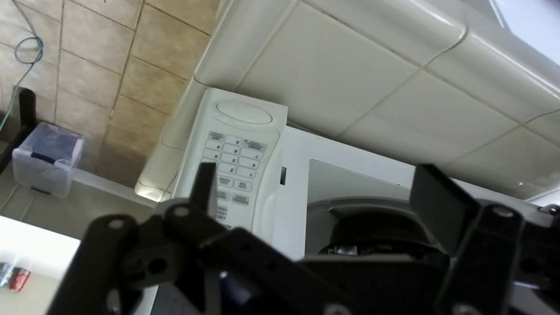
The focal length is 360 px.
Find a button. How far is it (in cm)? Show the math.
Position in the image: (243, 112)
Edge pixels: (217, 104), (272, 120)
Apparent size = sqrt((272 - 217)^2 + (120 - 104)^2) = 57 px
Actual size: about 6.5 cm
Distance from the camera = focal length * actual size / apparent size = 360 * 6.5 / 57 = 41.1 cm
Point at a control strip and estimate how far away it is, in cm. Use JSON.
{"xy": [232, 164], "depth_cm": 36.9}
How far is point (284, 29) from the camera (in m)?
0.373
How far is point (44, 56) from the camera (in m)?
1.811
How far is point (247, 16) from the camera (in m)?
0.365
